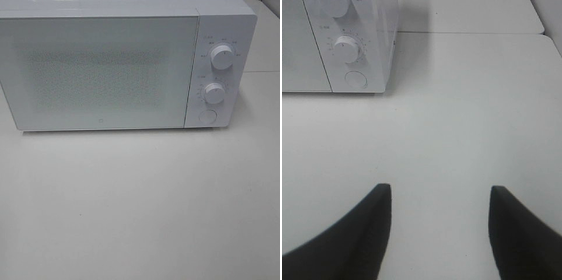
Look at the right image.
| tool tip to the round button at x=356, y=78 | 41 centimeters |
